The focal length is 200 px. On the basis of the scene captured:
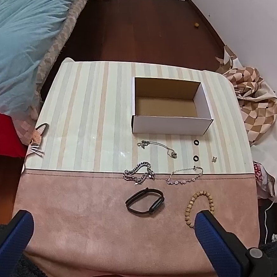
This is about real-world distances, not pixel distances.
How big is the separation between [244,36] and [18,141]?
58.35 inches

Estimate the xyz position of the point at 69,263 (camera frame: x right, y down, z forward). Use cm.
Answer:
(-13.2, 25.1, 31.6)

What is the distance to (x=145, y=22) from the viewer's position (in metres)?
1.639

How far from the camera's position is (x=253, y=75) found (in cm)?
87.6

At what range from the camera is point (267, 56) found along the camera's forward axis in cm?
90.7

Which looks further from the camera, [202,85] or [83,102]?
[83,102]

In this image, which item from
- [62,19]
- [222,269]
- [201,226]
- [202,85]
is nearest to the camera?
[222,269]

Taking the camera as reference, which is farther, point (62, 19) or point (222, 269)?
point (62, 19)

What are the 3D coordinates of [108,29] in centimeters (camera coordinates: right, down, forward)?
(-23.8, -97.0, 152.9)

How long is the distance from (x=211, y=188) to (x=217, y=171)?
45 mm

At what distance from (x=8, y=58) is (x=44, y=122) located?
0.219m

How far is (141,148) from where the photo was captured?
451 millimetres

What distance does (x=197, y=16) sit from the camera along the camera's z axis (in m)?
1.844

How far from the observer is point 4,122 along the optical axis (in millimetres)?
521

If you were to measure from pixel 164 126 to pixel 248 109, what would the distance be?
2.272 feet

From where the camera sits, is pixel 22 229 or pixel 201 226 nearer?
pixel 22 229

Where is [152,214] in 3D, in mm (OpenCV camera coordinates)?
(31, 153, 378)

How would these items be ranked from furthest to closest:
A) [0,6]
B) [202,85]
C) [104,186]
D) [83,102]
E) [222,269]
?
[0,6]
[83,102]
[202,85]
[104,186]
[222,269]

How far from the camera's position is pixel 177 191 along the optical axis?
0.407 m

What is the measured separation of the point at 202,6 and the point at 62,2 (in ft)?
5.427

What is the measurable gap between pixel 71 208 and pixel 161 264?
0.716 ft

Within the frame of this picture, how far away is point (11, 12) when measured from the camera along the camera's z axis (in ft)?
1.968

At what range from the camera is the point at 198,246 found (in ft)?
1.143
